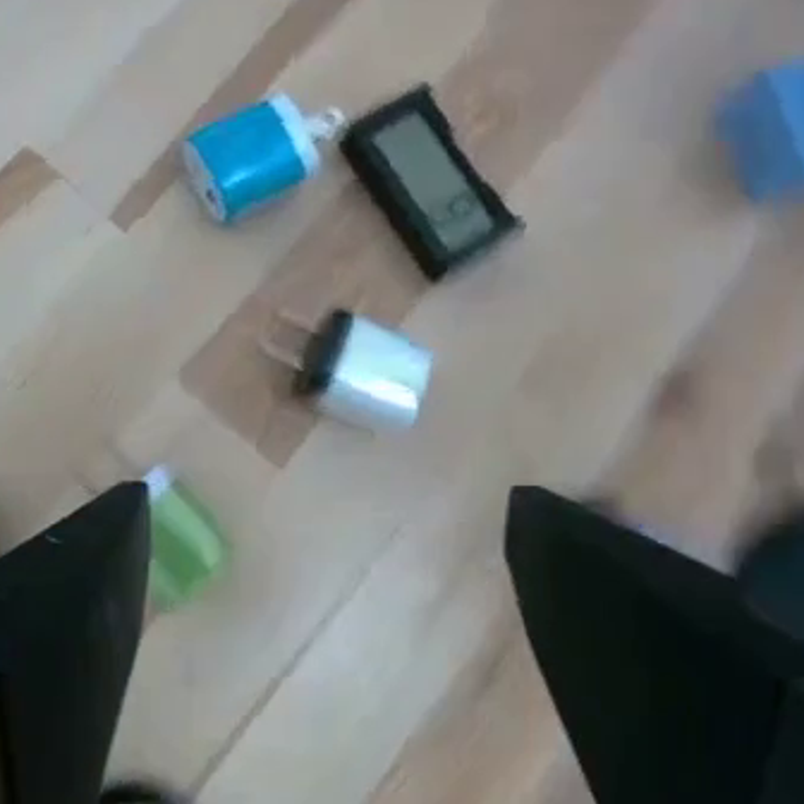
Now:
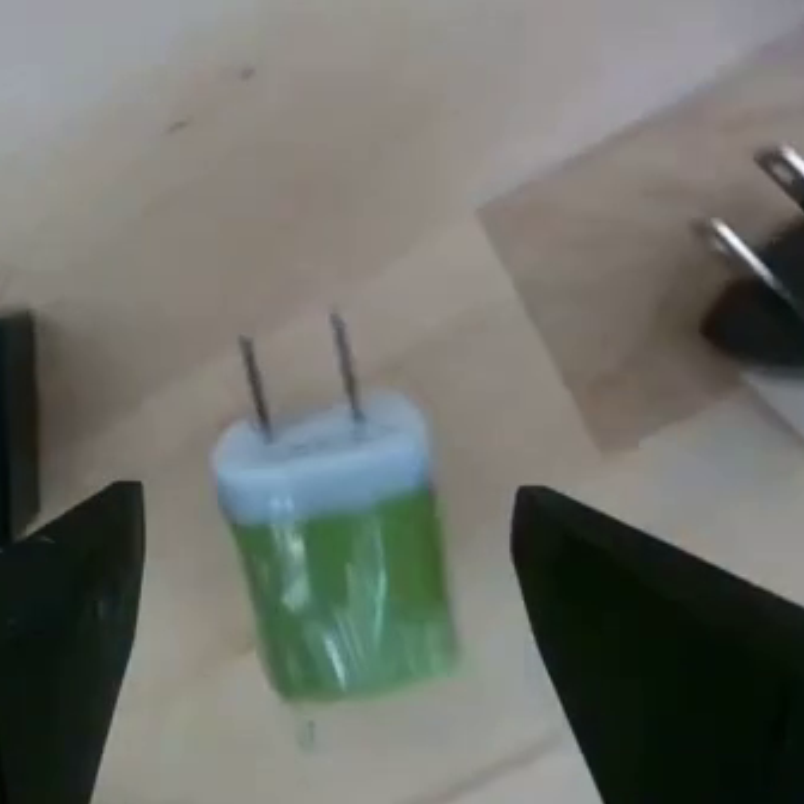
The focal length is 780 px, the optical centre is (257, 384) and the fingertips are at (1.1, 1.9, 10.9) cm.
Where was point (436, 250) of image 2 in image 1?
[159, 399]
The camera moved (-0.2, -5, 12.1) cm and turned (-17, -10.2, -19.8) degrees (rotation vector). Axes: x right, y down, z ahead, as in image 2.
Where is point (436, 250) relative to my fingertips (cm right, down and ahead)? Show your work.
Match in image 1: (159, 399)
Lens distortion: small
With the camera's turn undone = (159, 399) rotated by (17, 10.2, 19.8) degrees = (337, 155)
Disparity in x = 337 - 436 = -99 px
Pixels from centre = 337 - 257 = 80 px
Depth = (focal length * move right - pixels from centre * move ahead) / disparity = (780 * (-0.2) - 80 * 12.1) / (-99) = (-156 - 968) / (-99) = -1124 / (-99) = 11.4 cm
Right of the camera = (x - centre x) * depth / focal length = (436 - 257) * 11.4 / 780 = 2.6 cm
Down from the camera = (y - centre y) * depth / focal length = (250 - 384) * 11.4 / 780 = -2.0 cm
From the fingertips = (right, down, depth) - fingertips = (2.6, -2.0, 11.4) - (1.1, 1.9, 10.9) = (1.5, -3.9, 0.5) cm
Between the fingers? no
